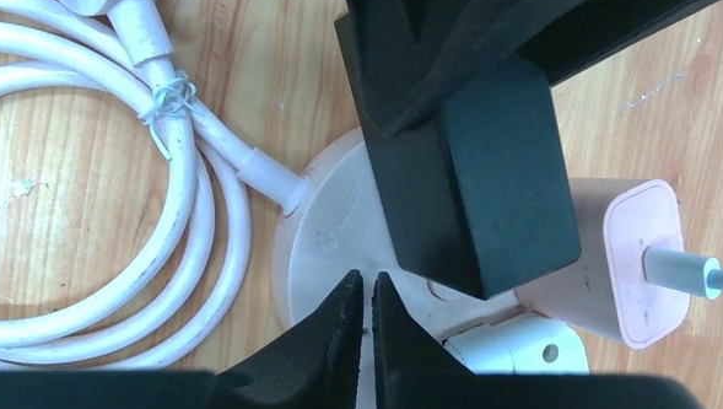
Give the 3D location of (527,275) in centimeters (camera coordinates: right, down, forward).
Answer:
(3.6, 1.5, 11.1)

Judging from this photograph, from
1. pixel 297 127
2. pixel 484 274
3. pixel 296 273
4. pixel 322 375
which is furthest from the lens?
pixel 297 127

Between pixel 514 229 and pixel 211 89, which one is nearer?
pixel 514 229

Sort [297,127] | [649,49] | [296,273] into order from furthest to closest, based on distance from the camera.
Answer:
[649,49] → [297,127] → [296,273]

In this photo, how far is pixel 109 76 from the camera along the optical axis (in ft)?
0.471

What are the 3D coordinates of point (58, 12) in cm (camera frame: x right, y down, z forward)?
(-8.0, -5.1, 14.4)

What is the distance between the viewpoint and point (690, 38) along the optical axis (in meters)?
0.222

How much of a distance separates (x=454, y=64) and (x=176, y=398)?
0.059m

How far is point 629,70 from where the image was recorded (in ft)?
0.699

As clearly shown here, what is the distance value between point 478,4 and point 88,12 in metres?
0.114

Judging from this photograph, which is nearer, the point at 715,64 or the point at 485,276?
the point at 485,276

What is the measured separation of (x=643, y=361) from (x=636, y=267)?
13.1 cm

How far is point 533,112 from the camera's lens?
0.361 feet

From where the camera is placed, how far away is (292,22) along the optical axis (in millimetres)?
169

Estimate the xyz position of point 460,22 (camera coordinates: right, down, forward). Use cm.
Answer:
(1.3, -2.4, 6.9)

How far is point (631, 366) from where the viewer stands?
9.05 inches

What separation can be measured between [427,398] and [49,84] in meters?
0.152

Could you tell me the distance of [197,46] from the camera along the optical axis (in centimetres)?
16.1

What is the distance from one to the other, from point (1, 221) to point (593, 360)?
22.2 centimetres

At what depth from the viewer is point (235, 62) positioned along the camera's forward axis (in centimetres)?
16.5

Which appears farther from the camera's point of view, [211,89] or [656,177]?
[656,177]

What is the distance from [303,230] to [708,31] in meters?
0.203

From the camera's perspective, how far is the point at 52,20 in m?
0.144
